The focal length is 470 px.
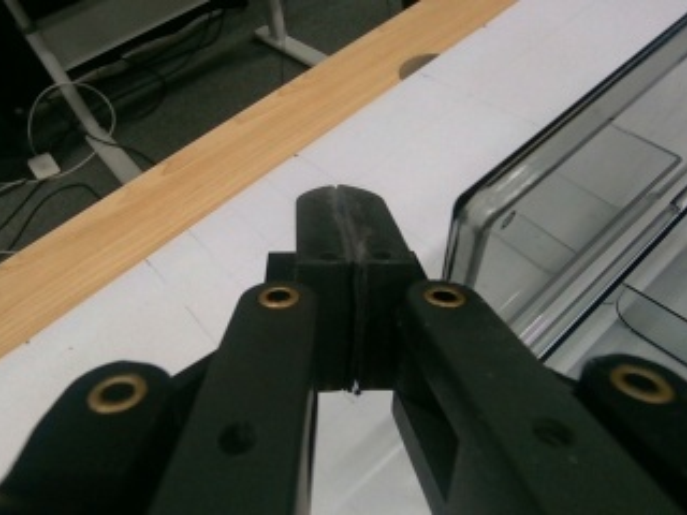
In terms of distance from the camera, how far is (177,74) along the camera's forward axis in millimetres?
1672

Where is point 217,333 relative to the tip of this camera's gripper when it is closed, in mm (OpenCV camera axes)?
(-64, 45, 135)

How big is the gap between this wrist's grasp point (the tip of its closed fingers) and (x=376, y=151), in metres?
0.216

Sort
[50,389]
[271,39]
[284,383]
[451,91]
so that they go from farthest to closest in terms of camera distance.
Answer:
[271,39] > [451,91] > [50,389] > [284,383]

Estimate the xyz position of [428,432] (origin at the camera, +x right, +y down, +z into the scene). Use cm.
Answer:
(1.4, 2.9, 7.7)

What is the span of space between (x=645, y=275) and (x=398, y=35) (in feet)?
0.991

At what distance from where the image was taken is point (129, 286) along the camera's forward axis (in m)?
0.266

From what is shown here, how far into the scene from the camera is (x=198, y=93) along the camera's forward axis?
1585 millimetres

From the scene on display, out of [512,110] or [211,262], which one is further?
[512,110]

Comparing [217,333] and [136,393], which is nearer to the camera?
[136,393]

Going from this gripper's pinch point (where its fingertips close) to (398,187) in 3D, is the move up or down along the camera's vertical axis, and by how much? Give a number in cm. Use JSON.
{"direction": "up", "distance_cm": 3.9}

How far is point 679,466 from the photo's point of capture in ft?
0.170

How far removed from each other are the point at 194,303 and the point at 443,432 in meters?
0.205

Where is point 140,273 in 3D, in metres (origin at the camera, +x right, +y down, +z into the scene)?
(-0.122, 0.010, 0.271)

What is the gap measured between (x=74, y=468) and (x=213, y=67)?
6.011 feet

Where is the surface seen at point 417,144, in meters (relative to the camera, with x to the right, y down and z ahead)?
(0.048, -0.074, 0.312)

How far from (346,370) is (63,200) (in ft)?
4.975

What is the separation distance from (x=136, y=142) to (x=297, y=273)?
156.0 cm

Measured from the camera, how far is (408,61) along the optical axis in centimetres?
40.3

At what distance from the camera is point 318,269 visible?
88 mm

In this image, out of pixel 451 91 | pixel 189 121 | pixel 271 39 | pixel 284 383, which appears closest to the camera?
pixel 284 383

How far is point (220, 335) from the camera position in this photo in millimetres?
241

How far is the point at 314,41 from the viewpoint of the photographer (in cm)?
168.6

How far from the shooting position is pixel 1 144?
130.1 centimetres

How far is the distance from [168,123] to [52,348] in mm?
1408

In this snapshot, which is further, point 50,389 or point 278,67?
point 278,67

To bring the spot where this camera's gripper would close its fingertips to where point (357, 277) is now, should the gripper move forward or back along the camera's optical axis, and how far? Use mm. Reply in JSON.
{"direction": "back", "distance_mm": 18}
